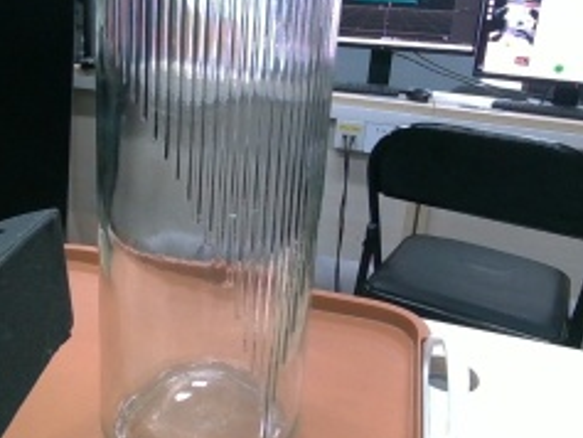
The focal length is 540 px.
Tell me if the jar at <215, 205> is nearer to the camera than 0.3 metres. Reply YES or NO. YES
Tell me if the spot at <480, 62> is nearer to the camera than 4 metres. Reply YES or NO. YES
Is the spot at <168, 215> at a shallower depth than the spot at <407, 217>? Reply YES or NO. YES
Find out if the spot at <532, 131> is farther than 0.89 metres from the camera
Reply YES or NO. YES
